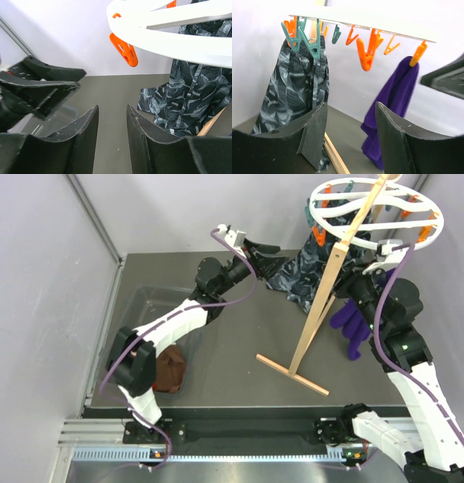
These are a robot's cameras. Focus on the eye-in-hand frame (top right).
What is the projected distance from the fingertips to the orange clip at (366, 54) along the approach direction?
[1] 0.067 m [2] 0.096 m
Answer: 2
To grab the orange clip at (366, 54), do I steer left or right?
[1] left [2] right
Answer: 2
